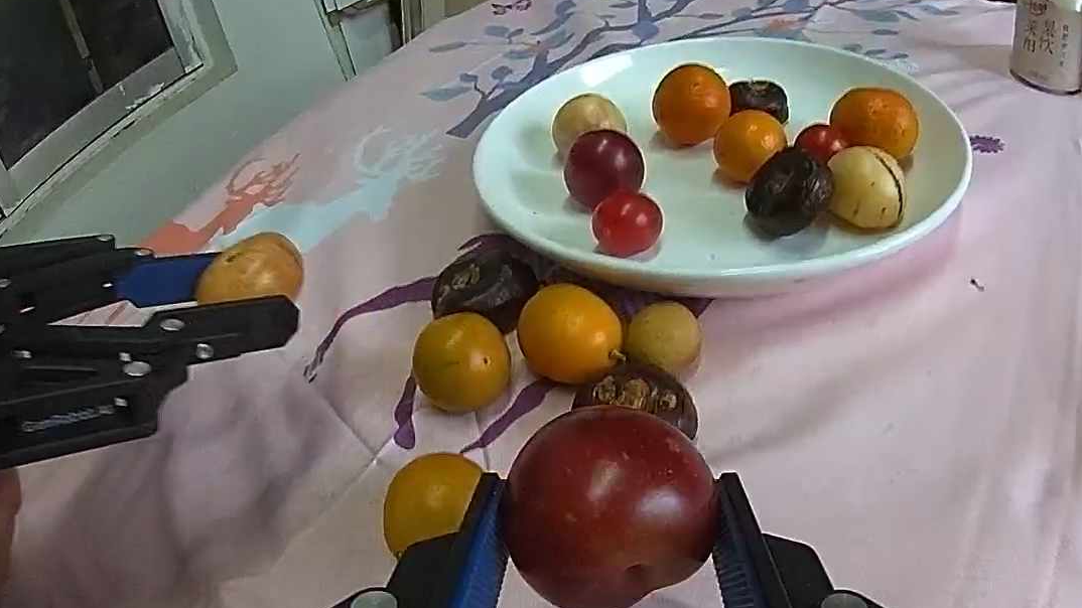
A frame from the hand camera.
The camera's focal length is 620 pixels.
Operator: With a depth crop keeping only points closer than some threshold, which of the dark wrinkled fruit located at (790, 190) or the large red fruit located at (611, 517) could be kept while the other is removed?
Robot: the large red fruit
Operator: Of the large red fruit located at (611, 517) and the orange fruit located at (689, 100), is the large red fruit located at (611, 517) the one that isn't nearer the camera?
Robot: no
Operator: Suppose a caption reads 'the large red fruit located at (611, 517) appears on the right side of the dark wrinkled fruit located at (790, 190)'. Is the caption correct?
Robot: no
Operator: Which side of the frame should the arm head for if it wants to avoid the dark wrinkled fruit located at (790, 190): right or left?
Robot: left
Operator: For a loop over y counting down from height-1 in top-left-origin pixel coordinates, which is reached first, the orange fruit located at (689, 100) or the large red fruit located at (611, 517)?
Robot: the large red fruit
